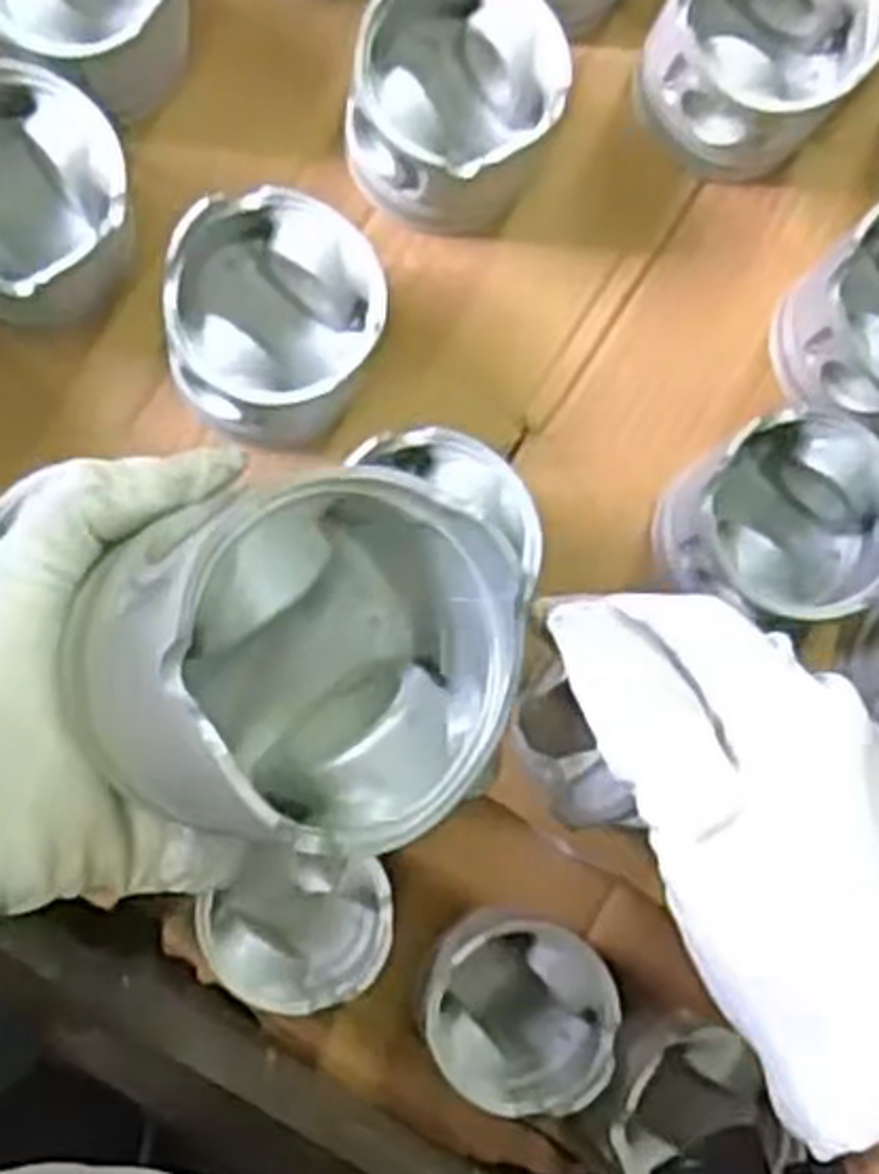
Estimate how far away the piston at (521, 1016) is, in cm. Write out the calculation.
Edges: (521, 916), (521, 1121)
Real size ≈ 10.2 cm
Apparent size = 1121 − 916 = 205 px
Focal length ≈ 1410 px
Distance = focal length × real size ÷ apparent size = 1410 × 10.2 ÷ 205 = 70.2 cm
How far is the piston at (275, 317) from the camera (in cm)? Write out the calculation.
Edges: (275, 187), (275, 450)
Real size ≈ 11.6 cm
Apparent size = 450 − 187 = 263 px
Distance = focal length × real size ÷ apparent size = 1410 × 11.6 ÷ 263 = 62.2 cm
